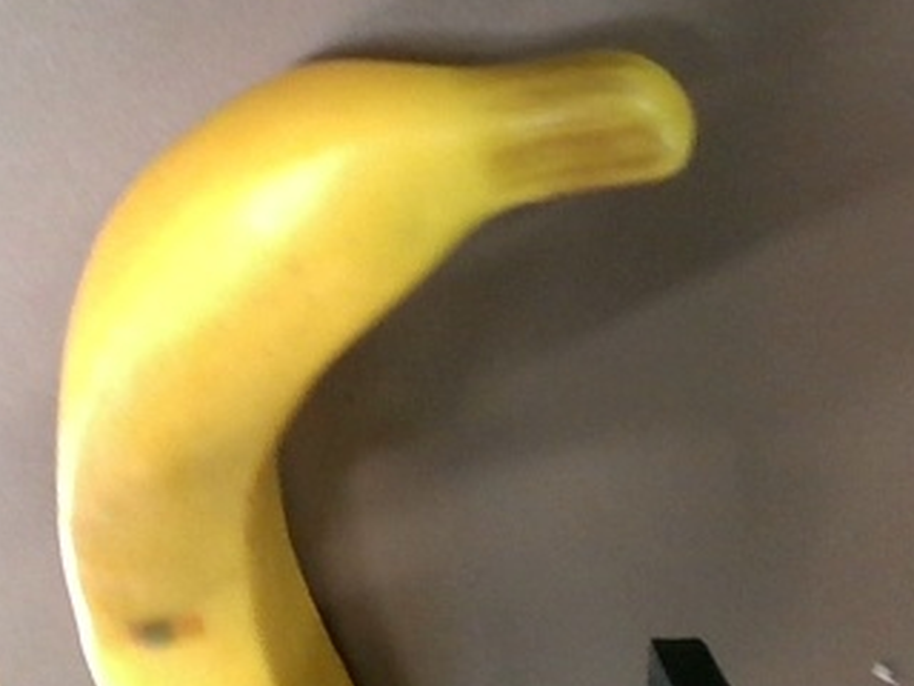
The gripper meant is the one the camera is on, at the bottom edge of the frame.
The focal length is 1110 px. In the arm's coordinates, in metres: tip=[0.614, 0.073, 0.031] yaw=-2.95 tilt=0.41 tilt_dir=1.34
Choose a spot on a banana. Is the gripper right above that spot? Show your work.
Banana: pixel (261, 498)
Spot straight below the gripper: (377, 499)
Gap right in the picture ≈ -0.014 m
Gap up in the picture ≈ 0.019 m
Picture right, in the arm's axes = (cos(yaw), sin(yaw)) = (cos(-2.95), sin(-2.95)) = (-0.982, -0.190)
Picture up, in the arm's axes = (-sin(yaw), cos(yaw)) = (0.190, -0.982)
Move = gap right * picture right + gap up * picture up = -0.014 * (-0.982, -0.190) + 0.019 * (0.190, -0.982) = (0.017, -0.016) m
Target = tip + move = (0.614, 0.073) + (0.017, -0.016) = (0.631, 0.057) m
Distance to move = sqrt(0.017^2 + (-0.016)^2) = 0.023 m
Lined up (within 0.02 m)? 0.023 >= 0.02, so no
